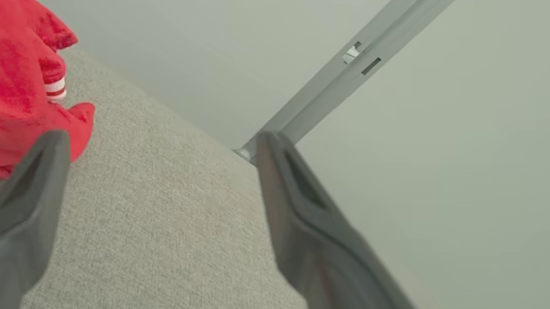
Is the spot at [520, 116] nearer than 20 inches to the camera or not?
No
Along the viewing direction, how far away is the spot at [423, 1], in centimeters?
76.2 centimeters
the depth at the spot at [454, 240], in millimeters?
1048 millimeters
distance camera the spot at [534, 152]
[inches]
37.4 inches
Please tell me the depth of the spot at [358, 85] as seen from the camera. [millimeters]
825 millimeters
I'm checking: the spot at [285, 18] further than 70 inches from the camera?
No
